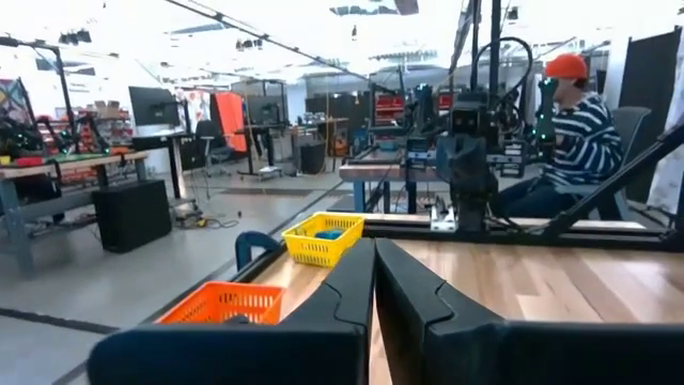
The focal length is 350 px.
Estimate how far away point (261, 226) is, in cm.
368.6
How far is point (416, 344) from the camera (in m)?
0.065
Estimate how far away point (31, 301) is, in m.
2.335
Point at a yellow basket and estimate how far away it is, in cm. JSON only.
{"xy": [316, 251], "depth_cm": 61.2}
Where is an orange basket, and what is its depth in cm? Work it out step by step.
Pixel: (224, 299)
Edge pixels: (181, 302), (281, 302)
Span in the image = 281 - 181 = 100 px
True span ≈ 11.8 cm
Depth = focal length × true span / span in the image = 350 × 11.8 / 100 = 41.3 cm
